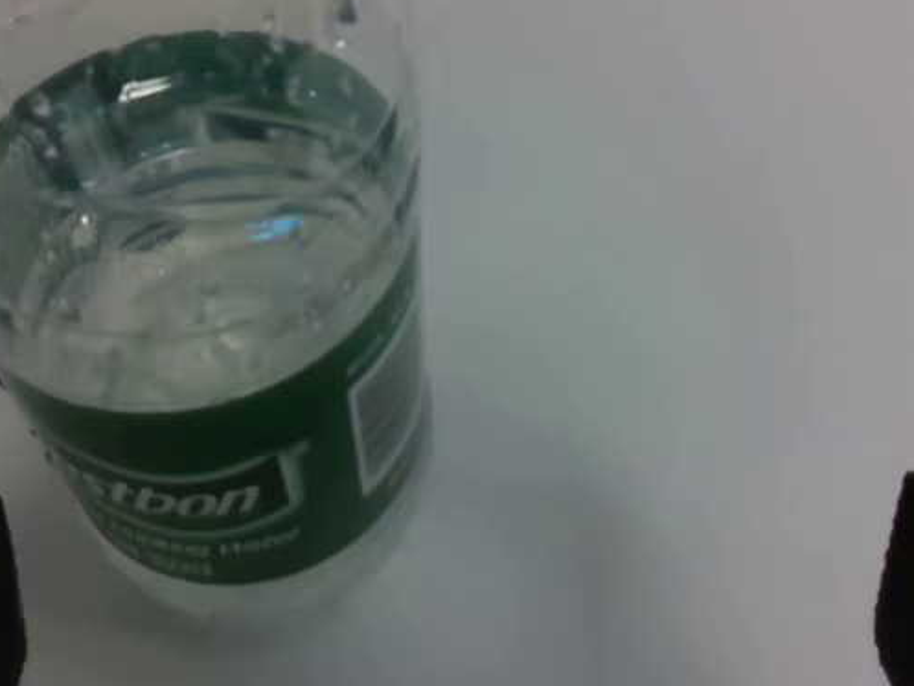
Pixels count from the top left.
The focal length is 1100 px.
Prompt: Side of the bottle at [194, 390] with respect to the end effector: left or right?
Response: Left.

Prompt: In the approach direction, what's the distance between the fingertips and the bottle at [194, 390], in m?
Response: ~0.010 m.

